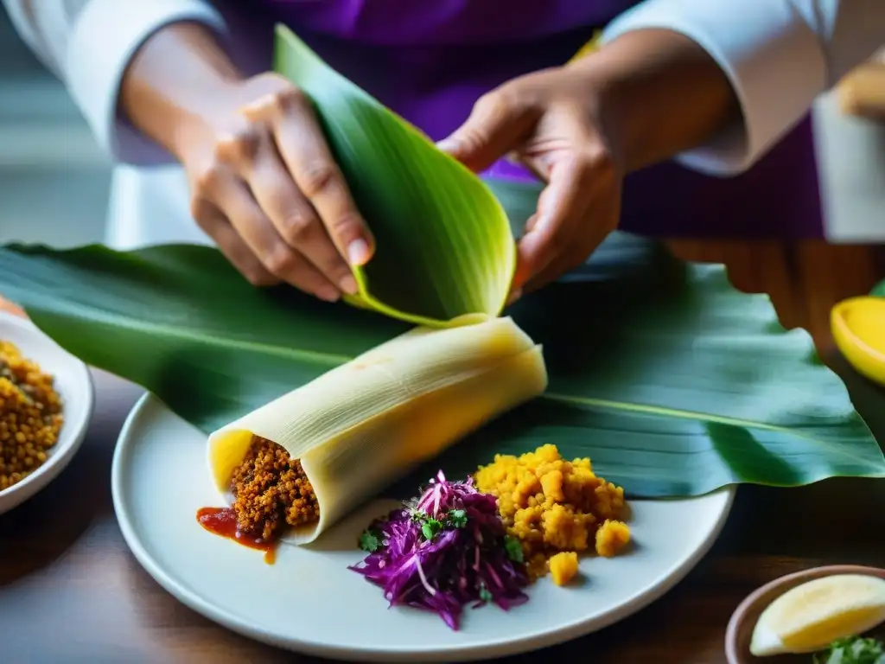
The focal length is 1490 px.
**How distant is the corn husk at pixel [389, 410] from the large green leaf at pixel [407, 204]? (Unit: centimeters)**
approximately 11.1 cm

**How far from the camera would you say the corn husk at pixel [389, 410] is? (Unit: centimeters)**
approximately 56.8 cm

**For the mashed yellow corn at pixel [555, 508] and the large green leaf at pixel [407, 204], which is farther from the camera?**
the large green leaf

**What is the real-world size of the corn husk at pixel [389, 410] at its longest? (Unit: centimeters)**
approximately 13.4 cm

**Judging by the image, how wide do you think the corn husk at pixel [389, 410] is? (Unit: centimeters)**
approximately 4.7 cm

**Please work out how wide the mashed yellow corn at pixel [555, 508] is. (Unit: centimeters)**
approximately 5.8 cm

